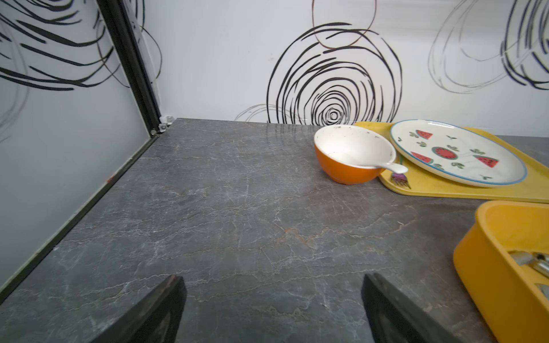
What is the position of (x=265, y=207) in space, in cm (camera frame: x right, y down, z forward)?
(-1.0, 4.4, 26.7)

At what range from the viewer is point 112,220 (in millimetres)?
243

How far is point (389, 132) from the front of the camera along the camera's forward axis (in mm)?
432

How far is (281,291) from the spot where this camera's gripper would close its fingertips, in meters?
0.110

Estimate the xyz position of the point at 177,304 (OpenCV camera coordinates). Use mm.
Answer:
(-43, 56, 88)

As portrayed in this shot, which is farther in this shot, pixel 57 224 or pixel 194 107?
pixel 194 107

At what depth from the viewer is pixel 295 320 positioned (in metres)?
0.171

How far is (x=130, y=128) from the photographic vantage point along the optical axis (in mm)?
404

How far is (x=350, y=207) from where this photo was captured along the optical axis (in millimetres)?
270

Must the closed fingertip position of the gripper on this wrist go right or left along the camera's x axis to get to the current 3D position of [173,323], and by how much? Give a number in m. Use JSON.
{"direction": "left", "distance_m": 0.044}

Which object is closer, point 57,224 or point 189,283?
point 189,283

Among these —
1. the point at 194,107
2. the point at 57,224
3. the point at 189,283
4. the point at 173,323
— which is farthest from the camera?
the point at 194,107

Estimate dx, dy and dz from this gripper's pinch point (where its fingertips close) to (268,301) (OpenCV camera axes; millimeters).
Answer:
(-4, 63, 86)

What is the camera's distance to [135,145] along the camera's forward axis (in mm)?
415

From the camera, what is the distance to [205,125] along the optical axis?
43.9 centimetres

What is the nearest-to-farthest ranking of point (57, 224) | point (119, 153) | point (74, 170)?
point (57, 224) → point (74, 170) → point (119, 153)

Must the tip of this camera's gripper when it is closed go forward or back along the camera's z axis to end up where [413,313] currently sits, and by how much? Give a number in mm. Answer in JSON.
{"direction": "back", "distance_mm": 30}

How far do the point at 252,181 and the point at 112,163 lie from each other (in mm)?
271

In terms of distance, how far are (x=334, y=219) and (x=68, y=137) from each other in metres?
0.394

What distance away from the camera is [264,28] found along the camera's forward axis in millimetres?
386

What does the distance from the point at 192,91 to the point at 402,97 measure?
1.620ft

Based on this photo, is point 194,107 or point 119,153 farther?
point 194,107

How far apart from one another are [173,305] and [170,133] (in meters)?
0.390

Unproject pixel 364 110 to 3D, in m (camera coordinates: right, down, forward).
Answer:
(0.224, -0.145, 0.467)

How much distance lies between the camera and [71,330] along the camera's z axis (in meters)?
0.161

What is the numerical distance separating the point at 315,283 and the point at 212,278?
10.5cm

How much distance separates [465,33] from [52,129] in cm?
72.0
